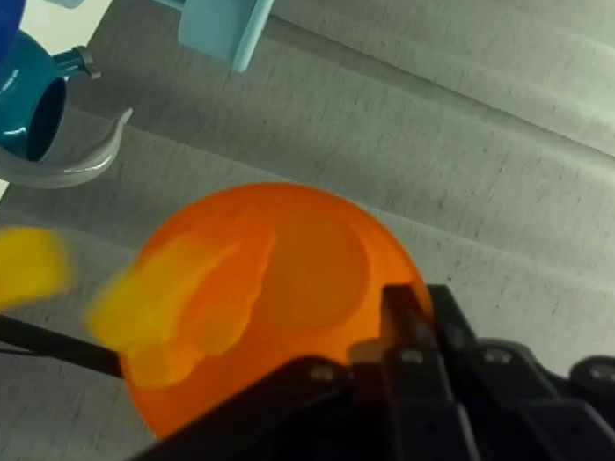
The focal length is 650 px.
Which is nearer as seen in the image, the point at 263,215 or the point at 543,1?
the point at 263,215

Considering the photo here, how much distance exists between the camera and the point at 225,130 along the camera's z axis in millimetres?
1206

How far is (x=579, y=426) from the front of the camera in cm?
9.8

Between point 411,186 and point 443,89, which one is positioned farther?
point 443,89

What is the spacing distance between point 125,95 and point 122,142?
0.11 meters

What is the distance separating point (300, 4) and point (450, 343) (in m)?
1.43

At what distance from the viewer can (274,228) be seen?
18.2 cm

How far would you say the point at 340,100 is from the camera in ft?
4.29

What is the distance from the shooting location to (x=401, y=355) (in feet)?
0.42

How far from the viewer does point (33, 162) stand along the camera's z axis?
47.3 cm

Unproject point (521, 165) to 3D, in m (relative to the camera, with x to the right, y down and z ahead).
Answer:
(0.445, -0.134, 1.362)

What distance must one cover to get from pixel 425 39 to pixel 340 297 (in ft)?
4.98

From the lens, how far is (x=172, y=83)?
120.8 cm

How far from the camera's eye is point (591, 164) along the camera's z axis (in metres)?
1.43

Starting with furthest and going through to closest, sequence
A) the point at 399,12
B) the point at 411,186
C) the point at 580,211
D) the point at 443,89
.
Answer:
the point at 399,12 > the point at 443,89 > the point at 580,211 > the point at 411,186

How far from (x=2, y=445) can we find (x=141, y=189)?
447 mm

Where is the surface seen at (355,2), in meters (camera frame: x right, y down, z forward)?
(0.116, -0.550, 1.575)

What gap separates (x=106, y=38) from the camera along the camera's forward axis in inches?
46.28

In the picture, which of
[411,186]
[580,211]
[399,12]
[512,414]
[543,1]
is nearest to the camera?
[512,414]

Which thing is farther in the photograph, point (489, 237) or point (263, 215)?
point (489, 237)

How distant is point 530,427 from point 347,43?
1429mm

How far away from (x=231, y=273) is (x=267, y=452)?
0.263 feet

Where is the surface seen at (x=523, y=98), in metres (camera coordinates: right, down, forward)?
(0.510, -0.312, 1.546)
